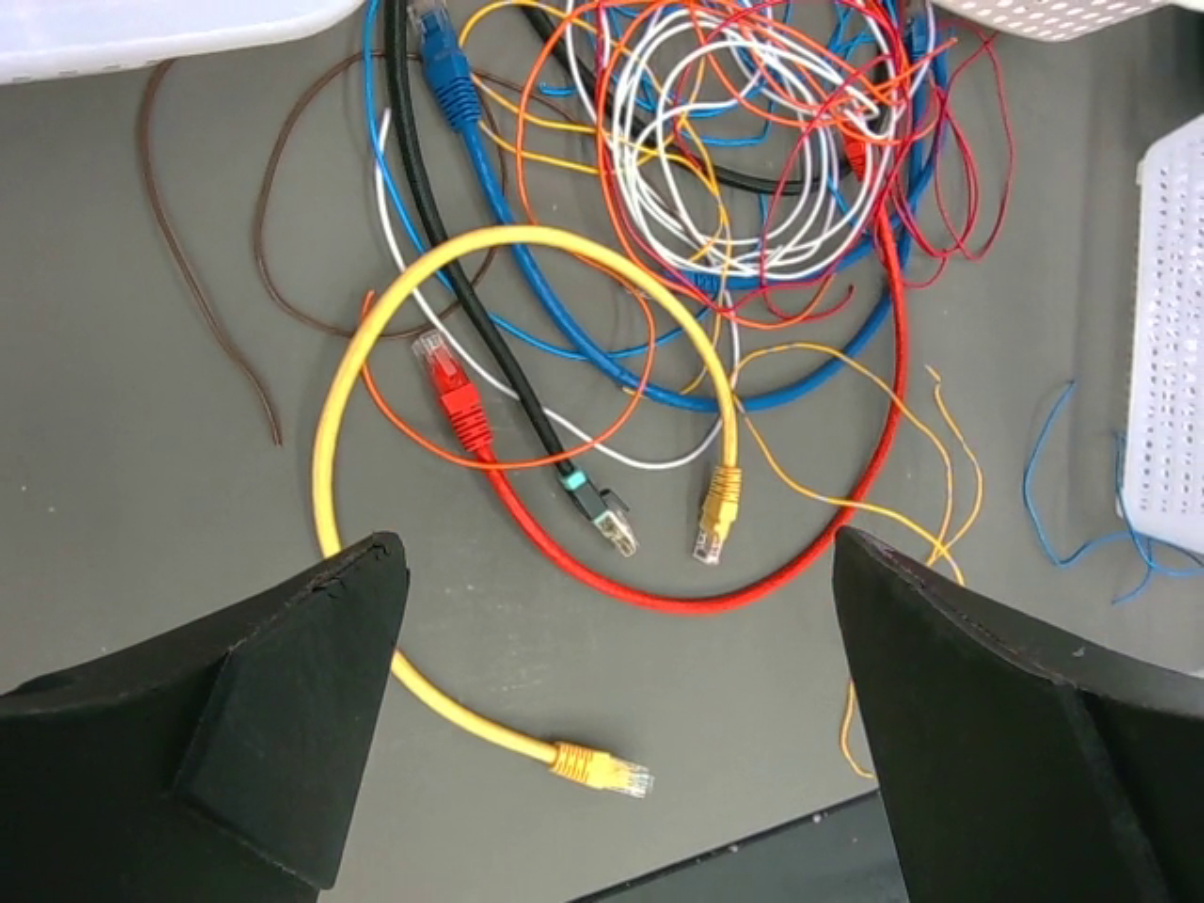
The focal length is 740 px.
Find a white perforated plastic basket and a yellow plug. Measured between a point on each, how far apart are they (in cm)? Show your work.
White perforated plastic basket: at (1163, 452), depth ≈ 48.5 cm
Yellow plug: at (587, 766), depth ≈ 28.6 cm
Difference across the image ≈ 39.7 cm
Depth difference = 48.5 - 28.6 = 19.9 cm
Straight-line distance = sqrt(difference across the image^2 + depth difference^2) = sqrt(39.7^2 + 19.9^2) = 44.4 cm
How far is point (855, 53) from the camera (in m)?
0.366
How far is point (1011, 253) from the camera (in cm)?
44.5
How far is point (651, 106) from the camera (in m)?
0.298
